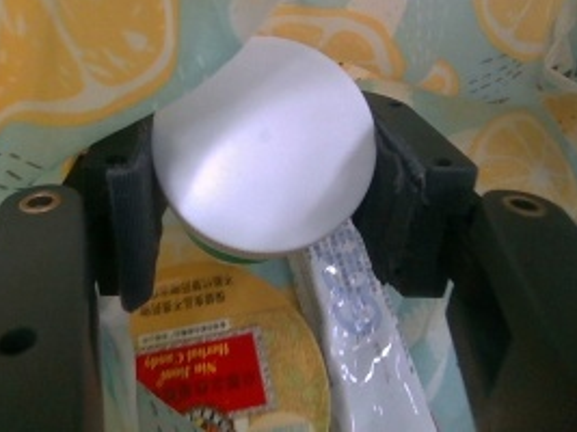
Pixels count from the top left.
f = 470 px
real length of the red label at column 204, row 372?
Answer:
around 3.0cm
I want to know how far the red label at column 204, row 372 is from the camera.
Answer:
Close to 12.5cm.
